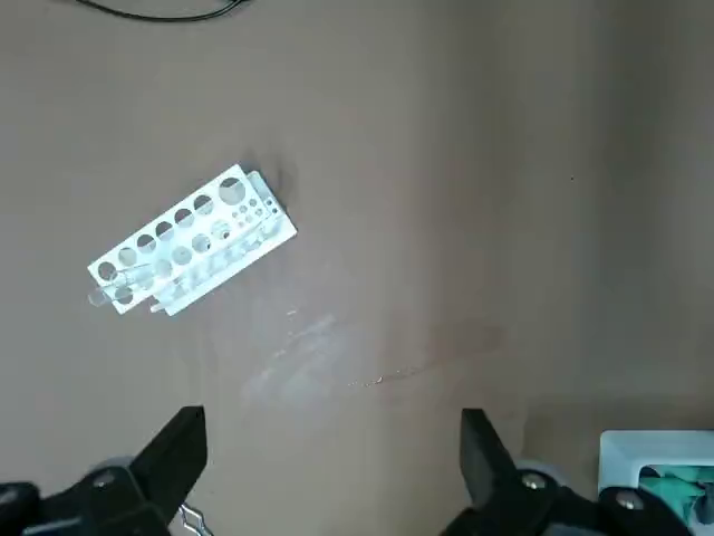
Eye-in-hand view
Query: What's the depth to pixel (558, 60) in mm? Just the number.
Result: 550
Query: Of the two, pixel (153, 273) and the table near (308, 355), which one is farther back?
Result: table near (308, 355)
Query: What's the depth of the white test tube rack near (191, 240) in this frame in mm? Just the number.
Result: 499
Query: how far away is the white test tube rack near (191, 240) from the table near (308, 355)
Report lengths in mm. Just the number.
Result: 232
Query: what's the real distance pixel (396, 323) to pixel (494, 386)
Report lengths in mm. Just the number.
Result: 171
